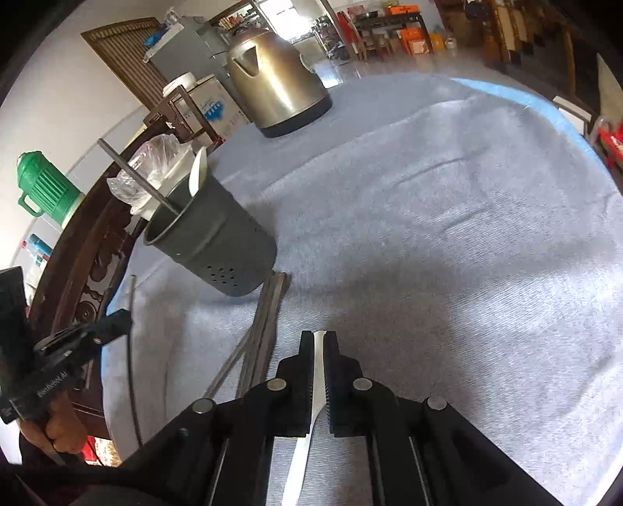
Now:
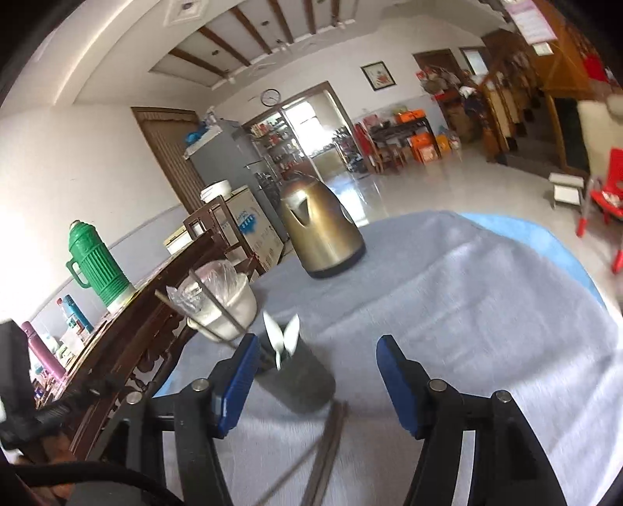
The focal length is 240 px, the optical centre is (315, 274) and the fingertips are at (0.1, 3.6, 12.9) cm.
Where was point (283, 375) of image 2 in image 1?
[185, 234]
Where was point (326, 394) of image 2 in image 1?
[261, 263]
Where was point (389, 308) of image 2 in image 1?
[356, 152]
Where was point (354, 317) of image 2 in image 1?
[310, 165]
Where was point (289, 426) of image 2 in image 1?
[219, 314]
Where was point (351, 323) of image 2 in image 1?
[304, 172]
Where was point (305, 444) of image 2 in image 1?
[236, 334]
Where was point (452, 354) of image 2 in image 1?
[443, 210]
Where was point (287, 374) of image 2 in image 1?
[192, 232]
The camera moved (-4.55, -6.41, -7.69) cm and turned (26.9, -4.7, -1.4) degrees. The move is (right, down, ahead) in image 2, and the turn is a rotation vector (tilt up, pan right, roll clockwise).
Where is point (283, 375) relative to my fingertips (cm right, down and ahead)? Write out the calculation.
Match in image 1: (185, 234)
Lens distortion: too large to triangulate
Depth by eye ≈ 23.2 cm
Right of the camera ≈ -3.3 cm
Down from the camera ≈ 10.6 cm
From the fingertips = (right, down, depth) - fingertips = (-3.3, 10.6, 23.2) - (0.1, 3.6, 12.9) = (-3.4, 7.0, 10.3) cm
Between the fingers? no
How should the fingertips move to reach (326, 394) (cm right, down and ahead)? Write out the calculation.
Match in image 1: (261, 263)
Lens distortion: small
Corrected for the turn = (261, 263) rotated by (-26.9, 4.7, 1.4) degrees = (276, 380)
Parallax in x = 276 - 326 = -50 px
Pixels from centre = 276 - 315 = -39 px
Depth = (focal length × move right - pixels from centre × move ahead) / parallax = (240 × (-4.55) - (-39) × (-7.69)) / (-50) = (-1092 - 299.91) / (-50) = -1391.91 / (-50) = 27.8 cm
Right of the camera ≈ 1.5 cm
Down from the camera ≈ 15.3 cm
From the fingertips = (right, down, depth) - fingertips = (1.5, 15.3, 27.8) - (0.1, 3.6, 12.9) = (1.4, 11.7, 14.9) cm
Between the fingers? no
